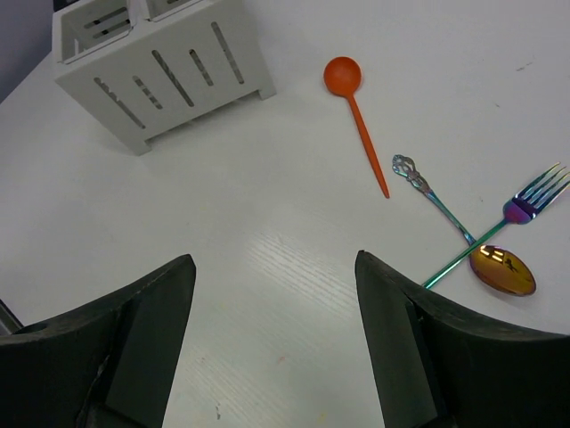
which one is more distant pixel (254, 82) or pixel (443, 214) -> Pixel (254, 82) is further.
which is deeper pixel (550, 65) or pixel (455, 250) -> That would be pixel (550, 65).
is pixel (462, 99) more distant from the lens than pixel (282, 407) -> yes
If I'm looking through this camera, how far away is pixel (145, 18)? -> The camera is 318 mm from pixel (145, 18).
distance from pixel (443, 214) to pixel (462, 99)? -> My estimate is 131 mm.
